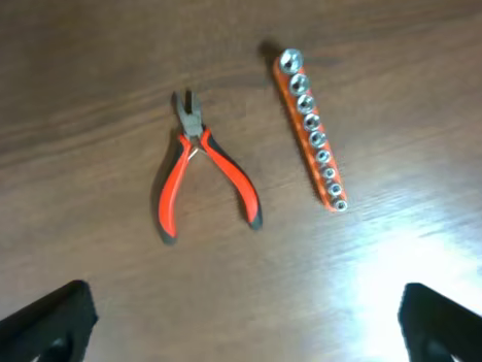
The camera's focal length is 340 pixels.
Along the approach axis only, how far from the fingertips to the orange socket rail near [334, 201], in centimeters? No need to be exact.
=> 15 centimeters or so.
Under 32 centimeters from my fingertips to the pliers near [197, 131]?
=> yes
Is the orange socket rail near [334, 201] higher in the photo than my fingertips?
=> Yes.
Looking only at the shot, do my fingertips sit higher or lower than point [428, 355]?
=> The fingertips are higher in the shot.
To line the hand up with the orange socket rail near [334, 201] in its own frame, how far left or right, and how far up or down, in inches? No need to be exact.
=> Move the gripper 3 inches right and 2 inches down.
